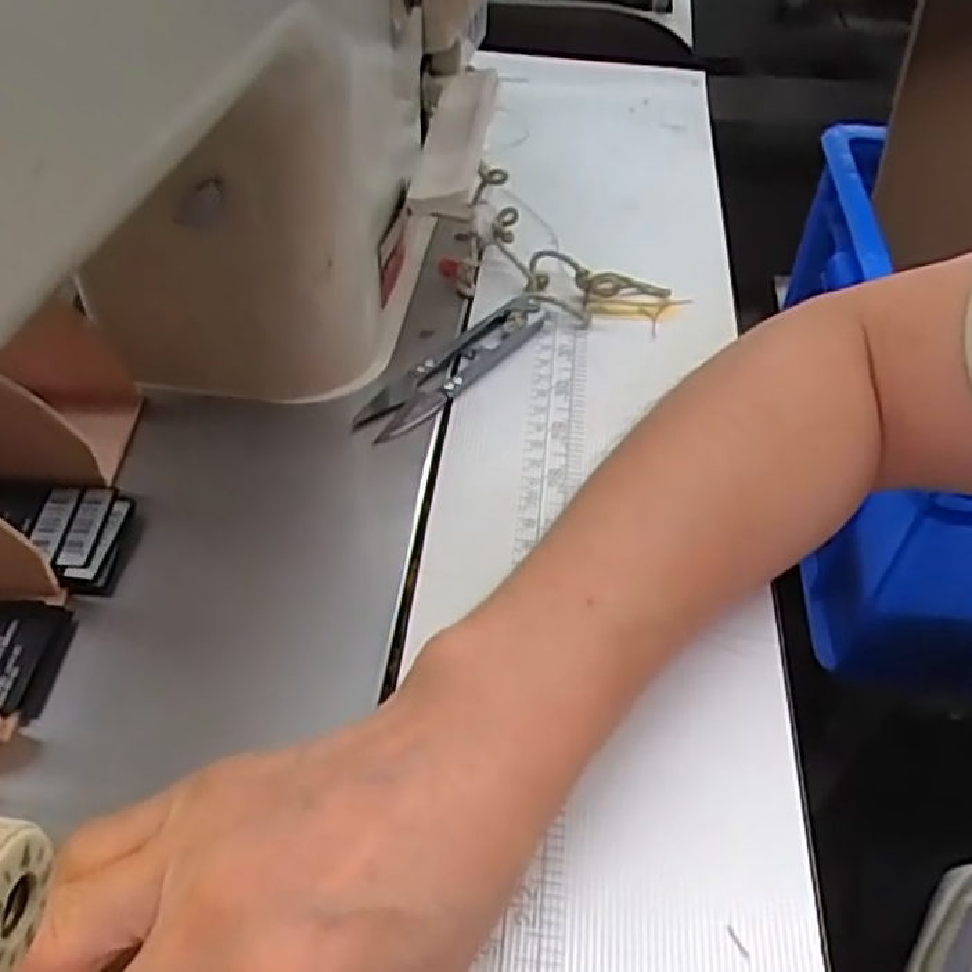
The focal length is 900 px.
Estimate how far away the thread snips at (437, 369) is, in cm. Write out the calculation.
Edge pixels: (353, 431), (543, 299)
Real span ≈ 9.5 cm
Apparent span = sqrt((543 - 353)^2 + (431 - 299)^2) = 231 px
Distance = focal length * real span / apparent span = 900 * 9.5 / 231 = 37.0 cm
